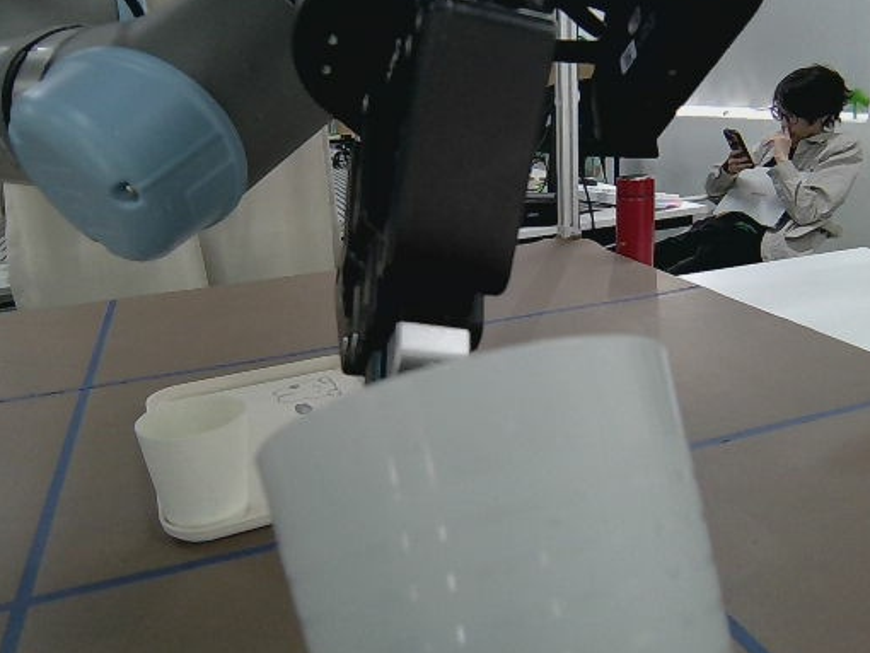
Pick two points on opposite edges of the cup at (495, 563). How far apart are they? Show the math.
Real size ≈ 6.8 cm
Edges: (295, 608), (704, 518)
Size in the image = √((704 − 295)² + (608 − 518)²) = 419 px
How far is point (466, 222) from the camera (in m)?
0.218
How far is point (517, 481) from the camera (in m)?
0.111
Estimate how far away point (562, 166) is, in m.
1.414
